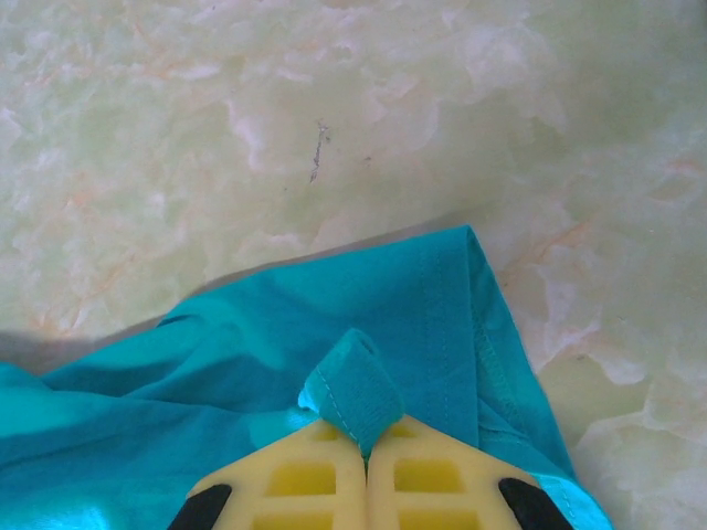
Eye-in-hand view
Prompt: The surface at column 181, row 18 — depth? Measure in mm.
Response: I'd say 227 millimeters.

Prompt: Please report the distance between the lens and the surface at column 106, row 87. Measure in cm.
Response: Roughly 23.3 centimeters.

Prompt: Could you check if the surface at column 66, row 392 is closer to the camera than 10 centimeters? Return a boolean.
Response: false

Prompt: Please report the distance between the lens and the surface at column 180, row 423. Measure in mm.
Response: I'd say 180 millimeters.

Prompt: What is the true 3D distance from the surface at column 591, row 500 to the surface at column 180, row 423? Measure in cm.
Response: Somewhere around 15.7 centimeters.

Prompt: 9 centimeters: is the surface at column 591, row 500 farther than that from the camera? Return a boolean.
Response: true

